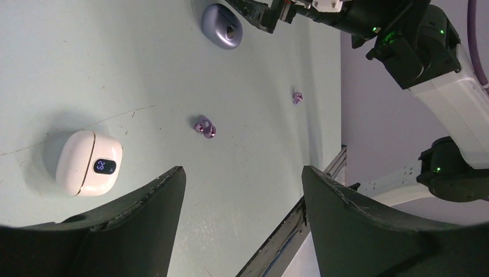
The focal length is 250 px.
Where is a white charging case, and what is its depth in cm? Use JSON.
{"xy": [89, 164], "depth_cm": 19.6}
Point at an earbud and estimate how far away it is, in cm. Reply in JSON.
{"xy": [204, 128], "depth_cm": 32.1}
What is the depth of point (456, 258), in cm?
4.5
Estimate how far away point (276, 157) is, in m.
0.500
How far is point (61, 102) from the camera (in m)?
0.198
